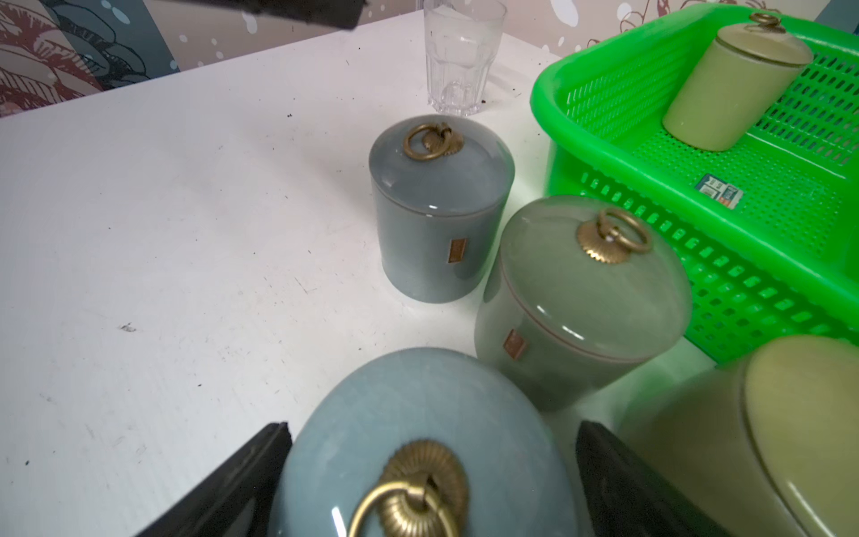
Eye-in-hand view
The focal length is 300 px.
Q: Shift needed to aim at the light blue canister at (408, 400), excluding any forward motion? Measure in cm.
A: Left by 0.7 cm, up by 1.7 cm
